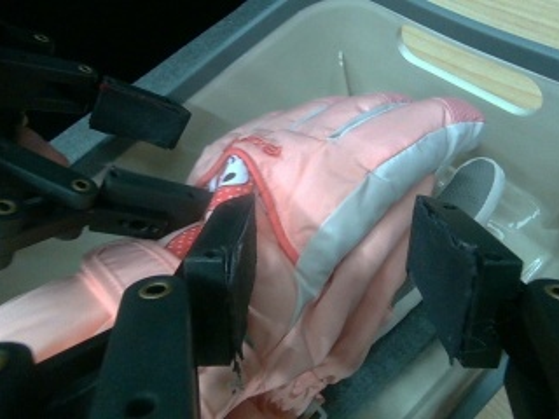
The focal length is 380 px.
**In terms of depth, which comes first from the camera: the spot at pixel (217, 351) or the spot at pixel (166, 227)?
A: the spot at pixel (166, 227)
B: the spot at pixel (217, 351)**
B

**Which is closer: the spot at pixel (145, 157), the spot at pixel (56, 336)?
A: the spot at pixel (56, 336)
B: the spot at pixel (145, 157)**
A

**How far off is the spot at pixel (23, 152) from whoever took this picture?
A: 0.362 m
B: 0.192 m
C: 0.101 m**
C

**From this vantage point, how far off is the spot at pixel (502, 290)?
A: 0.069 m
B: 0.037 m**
A

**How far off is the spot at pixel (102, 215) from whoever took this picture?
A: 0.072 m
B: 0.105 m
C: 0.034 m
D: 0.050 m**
B

